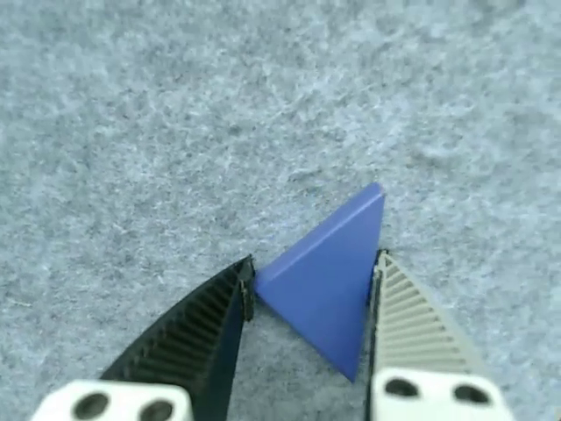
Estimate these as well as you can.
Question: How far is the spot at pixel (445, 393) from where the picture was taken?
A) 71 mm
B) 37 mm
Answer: A)

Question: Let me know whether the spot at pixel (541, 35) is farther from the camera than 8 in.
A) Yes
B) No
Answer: B)

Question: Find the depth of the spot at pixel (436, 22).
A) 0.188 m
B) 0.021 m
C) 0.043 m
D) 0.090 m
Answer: D)

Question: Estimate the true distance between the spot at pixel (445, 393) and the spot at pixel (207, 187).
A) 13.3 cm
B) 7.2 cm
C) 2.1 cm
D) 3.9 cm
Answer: B)

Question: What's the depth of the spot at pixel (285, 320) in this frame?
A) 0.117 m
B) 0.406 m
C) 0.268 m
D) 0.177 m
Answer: A)

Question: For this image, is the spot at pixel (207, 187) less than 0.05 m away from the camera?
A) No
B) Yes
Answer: A)

